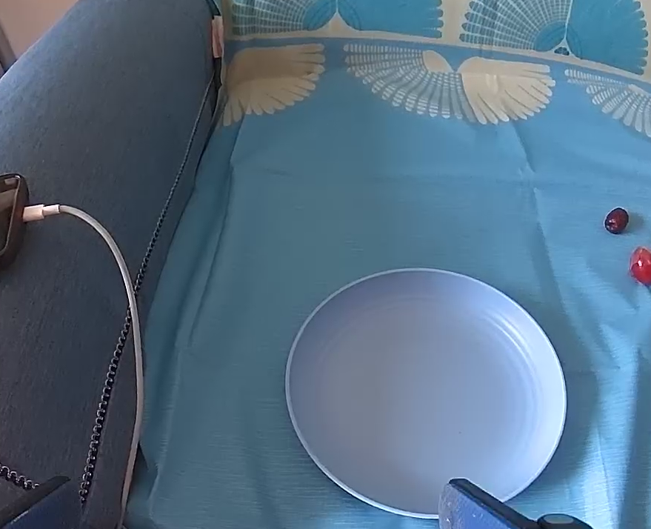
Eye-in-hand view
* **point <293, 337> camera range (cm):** 41.5
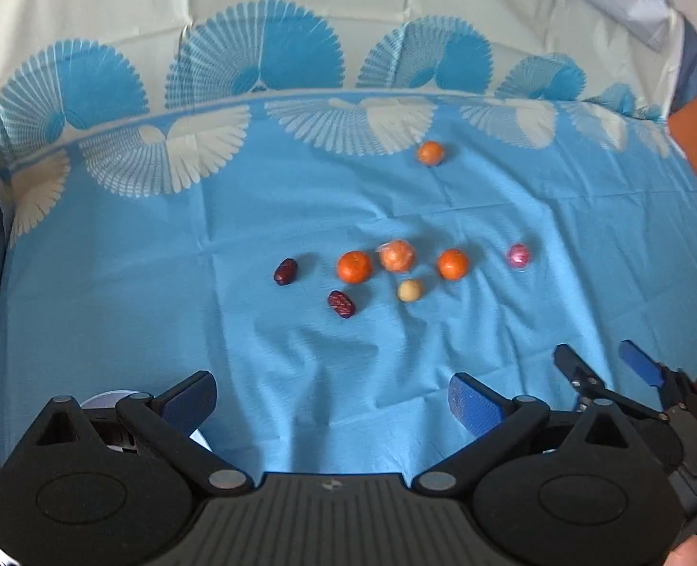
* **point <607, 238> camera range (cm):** 49.9
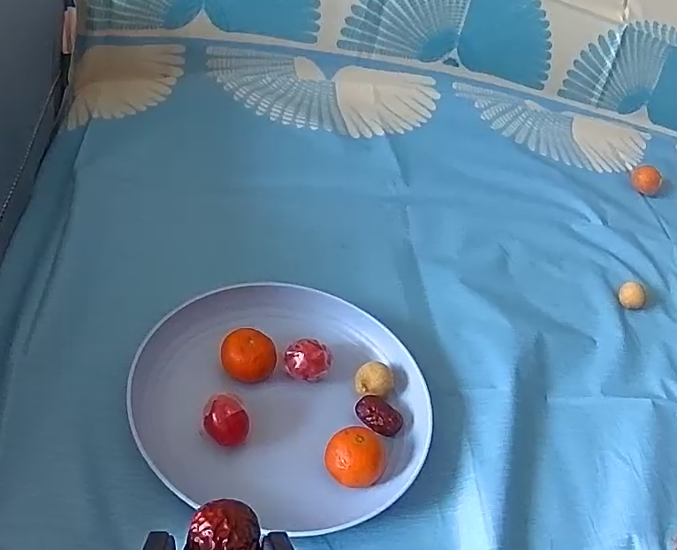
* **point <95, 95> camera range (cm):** 68.4
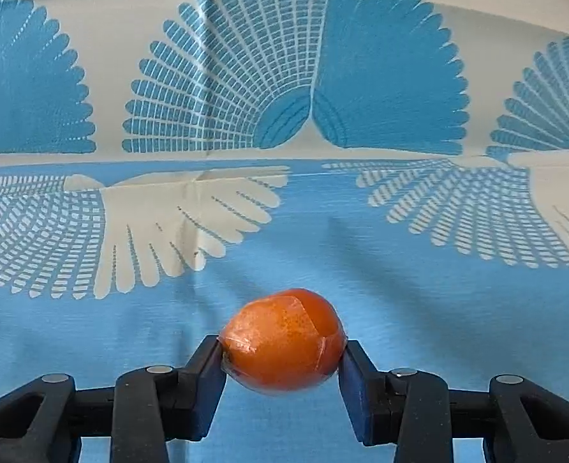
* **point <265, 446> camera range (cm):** 18.2
